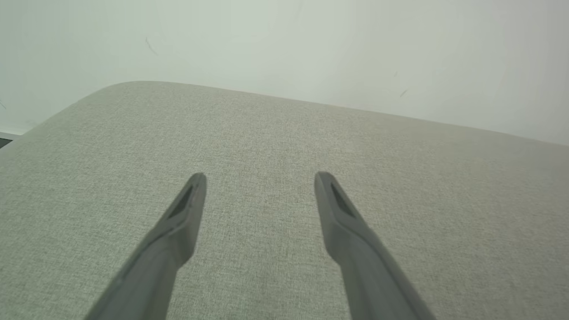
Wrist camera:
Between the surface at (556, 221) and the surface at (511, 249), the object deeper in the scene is the surface at (556, 221).
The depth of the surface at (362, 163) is 12 in.
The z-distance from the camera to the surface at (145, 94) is 16 in.
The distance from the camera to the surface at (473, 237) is 10 in.
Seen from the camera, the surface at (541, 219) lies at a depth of 11 in.
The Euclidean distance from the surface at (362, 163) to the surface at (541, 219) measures 7 in.
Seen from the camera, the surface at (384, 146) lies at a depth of 14 in.
